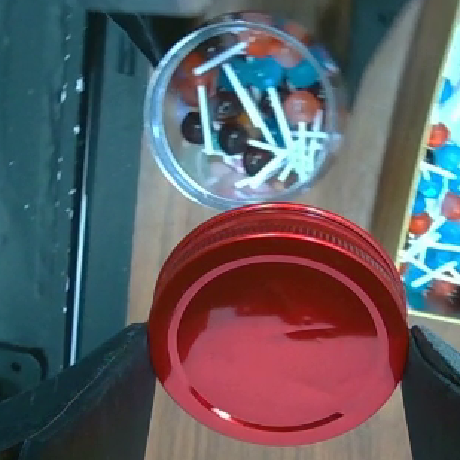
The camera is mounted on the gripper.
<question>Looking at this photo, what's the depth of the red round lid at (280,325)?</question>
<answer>approximately 5.3 inches</answer>
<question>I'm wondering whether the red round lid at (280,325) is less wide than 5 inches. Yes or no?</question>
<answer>yes</answer>
